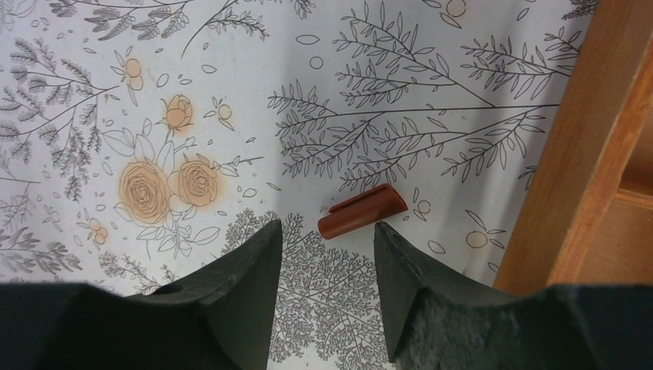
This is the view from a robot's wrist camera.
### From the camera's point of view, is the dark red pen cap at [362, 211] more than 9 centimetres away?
yep

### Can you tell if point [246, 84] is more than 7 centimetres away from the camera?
yep

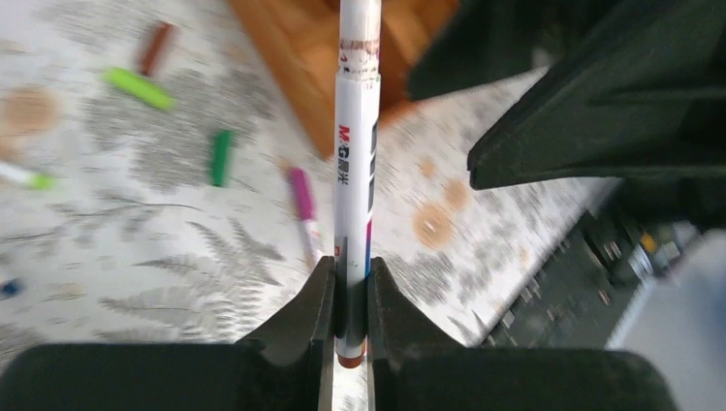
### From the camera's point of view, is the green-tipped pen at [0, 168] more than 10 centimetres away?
yep

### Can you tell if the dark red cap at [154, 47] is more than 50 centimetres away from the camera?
nope

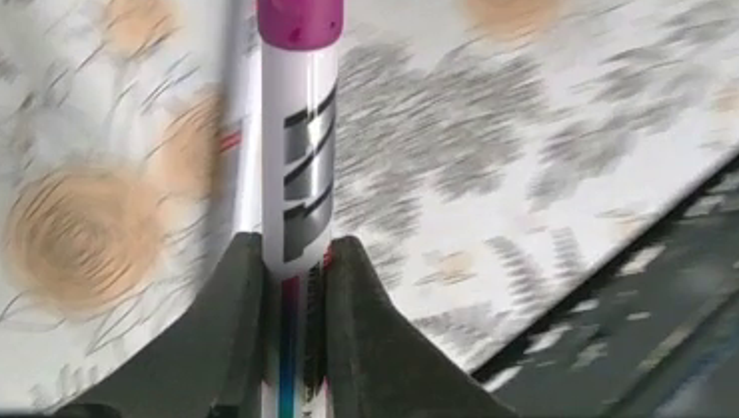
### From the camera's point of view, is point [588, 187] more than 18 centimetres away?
yep

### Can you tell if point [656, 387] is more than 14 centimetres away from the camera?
yep

